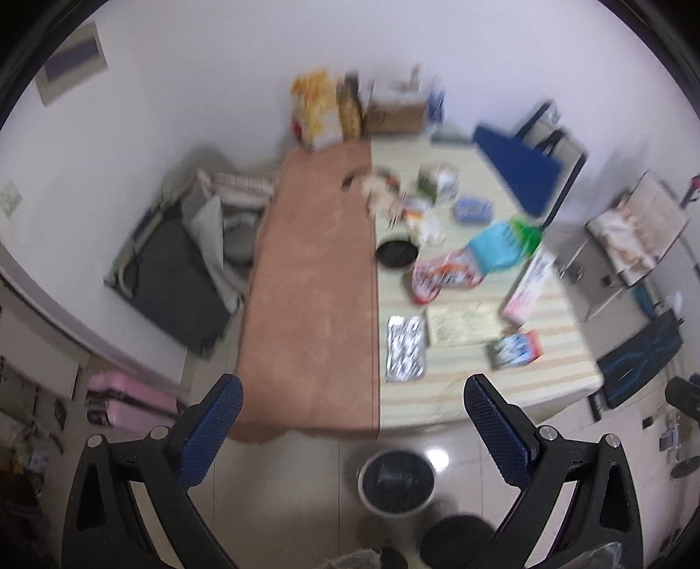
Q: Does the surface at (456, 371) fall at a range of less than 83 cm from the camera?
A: Yes.
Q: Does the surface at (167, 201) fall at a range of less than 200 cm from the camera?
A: Yes.
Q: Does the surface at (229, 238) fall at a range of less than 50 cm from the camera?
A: No.
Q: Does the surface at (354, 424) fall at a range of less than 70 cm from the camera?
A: Yes.
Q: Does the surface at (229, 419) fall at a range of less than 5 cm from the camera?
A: No.
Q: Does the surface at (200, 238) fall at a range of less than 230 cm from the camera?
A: Yes.
